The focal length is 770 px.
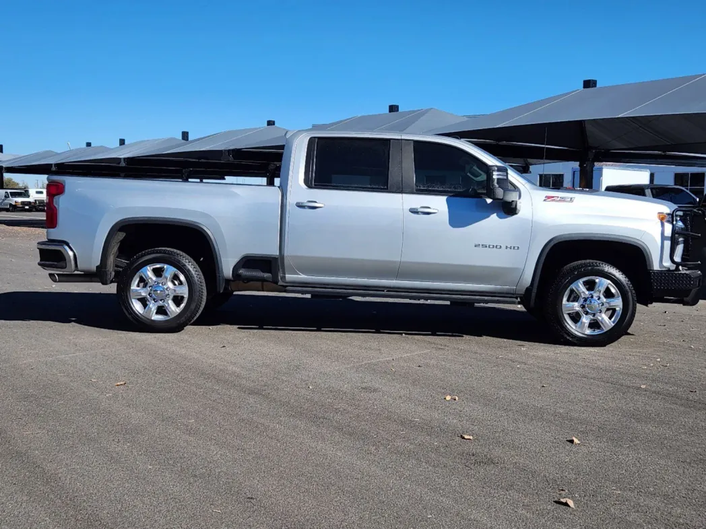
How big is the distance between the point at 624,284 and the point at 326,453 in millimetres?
4131

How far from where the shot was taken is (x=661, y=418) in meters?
5.06

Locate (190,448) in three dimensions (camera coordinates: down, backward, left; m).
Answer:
(1.02, -4.26, 0.90)

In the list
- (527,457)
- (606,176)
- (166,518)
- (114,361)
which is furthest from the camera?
(606,176)

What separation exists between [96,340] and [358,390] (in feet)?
9.68

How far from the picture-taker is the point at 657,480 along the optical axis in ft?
13.0

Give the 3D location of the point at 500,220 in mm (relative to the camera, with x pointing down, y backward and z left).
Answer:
(-419, -7324, -1399)

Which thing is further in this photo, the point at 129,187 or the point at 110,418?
the point at 129,187

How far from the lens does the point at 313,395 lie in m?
5.41

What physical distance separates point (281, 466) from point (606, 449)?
1868 mm

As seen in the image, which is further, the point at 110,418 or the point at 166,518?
the point at 110,418

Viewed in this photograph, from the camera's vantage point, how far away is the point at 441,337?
7.78 meters

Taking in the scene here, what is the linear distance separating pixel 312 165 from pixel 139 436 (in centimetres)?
376

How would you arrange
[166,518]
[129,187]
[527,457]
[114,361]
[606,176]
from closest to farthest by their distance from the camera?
[166,518]
[527,457]
[114,361]
[129,187]
[606,176]

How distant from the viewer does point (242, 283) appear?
762cm

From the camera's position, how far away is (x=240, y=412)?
4.97m

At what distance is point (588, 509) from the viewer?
3576 millimetres

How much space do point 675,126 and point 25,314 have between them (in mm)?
12729

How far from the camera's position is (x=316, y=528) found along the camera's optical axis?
331 cm

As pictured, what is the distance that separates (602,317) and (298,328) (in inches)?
120

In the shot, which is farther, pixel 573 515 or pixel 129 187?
pixel 129 187

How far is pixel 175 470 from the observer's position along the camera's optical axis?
3930 millimetres

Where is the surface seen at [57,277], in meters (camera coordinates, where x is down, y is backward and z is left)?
(0.13, -7.60, 2.91)
